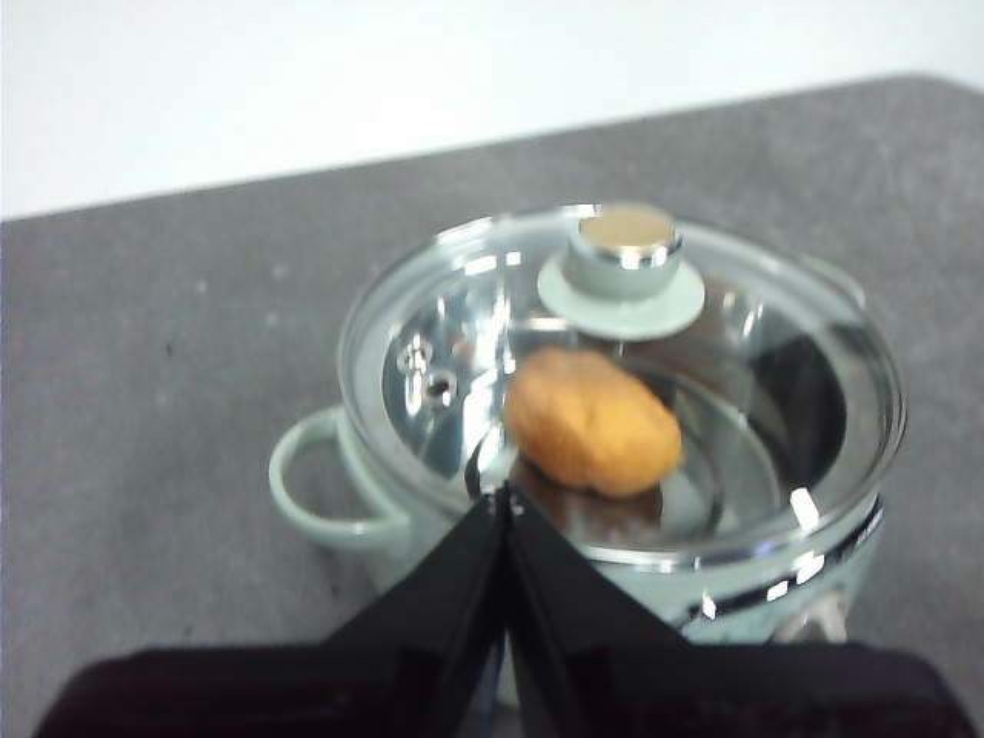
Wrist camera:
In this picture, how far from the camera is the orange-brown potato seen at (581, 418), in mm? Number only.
333

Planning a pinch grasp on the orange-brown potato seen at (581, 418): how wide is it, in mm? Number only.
89

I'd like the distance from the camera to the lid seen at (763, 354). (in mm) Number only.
371

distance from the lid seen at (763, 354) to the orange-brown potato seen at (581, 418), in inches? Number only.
4.4

